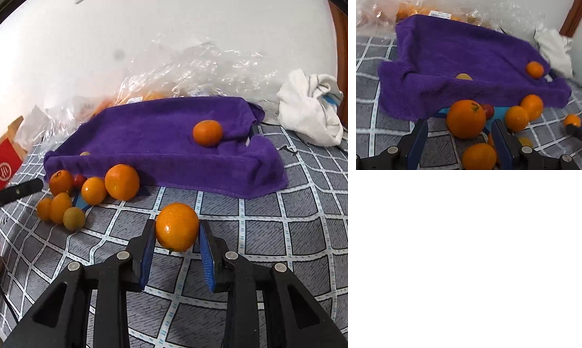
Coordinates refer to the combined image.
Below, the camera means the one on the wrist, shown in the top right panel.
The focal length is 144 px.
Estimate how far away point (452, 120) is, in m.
0.141
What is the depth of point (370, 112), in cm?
13.4
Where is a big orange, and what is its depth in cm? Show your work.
Pixel: (465, 118)
Edges: (445, 119), (486, 119)
Apparent span = 486 − 445 = 41 px
Physical span ≈ 4.2 cm
Distance from the camera = focal length × physical span ÷ apparent span = 144 × 4.2 ÷ 41 = 14.8 cm
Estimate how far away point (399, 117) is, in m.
0.143
